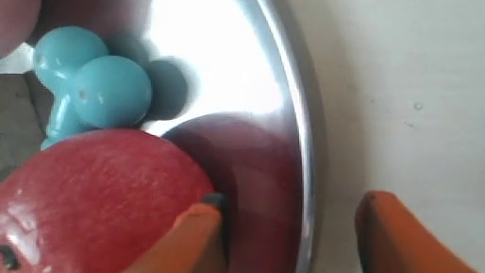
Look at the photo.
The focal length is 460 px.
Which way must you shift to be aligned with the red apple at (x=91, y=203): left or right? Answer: left
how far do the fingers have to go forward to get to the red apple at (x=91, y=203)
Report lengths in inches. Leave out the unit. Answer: 1.0
